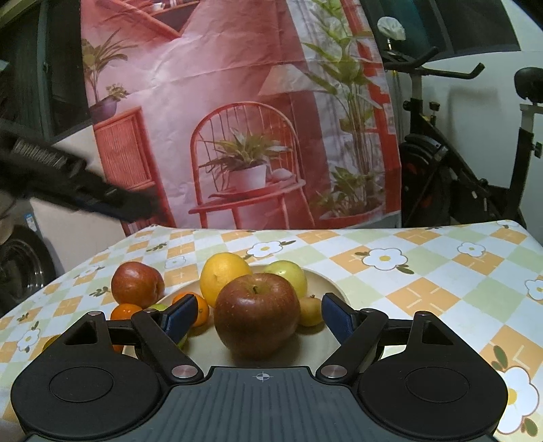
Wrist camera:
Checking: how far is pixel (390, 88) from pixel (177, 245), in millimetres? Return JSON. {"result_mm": 1170}
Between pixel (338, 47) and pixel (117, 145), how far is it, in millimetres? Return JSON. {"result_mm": 971}
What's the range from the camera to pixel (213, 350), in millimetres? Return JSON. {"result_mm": 203}
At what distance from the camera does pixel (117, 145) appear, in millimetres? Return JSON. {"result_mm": 770}
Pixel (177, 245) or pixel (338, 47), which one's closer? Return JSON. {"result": "pixel (177, 245)"}
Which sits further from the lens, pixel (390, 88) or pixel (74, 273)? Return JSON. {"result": "pixel (390, 88)"}
